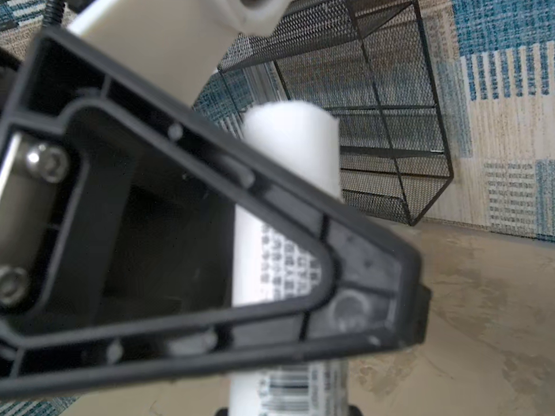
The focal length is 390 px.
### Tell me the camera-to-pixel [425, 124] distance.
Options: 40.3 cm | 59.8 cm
59.8 cm

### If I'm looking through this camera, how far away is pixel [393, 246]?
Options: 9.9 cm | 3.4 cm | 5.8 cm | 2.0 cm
5.8 cm

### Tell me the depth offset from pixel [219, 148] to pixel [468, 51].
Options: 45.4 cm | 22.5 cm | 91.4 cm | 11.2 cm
45.4 cm

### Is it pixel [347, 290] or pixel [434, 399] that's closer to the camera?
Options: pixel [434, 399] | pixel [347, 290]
pixel [347, 290]

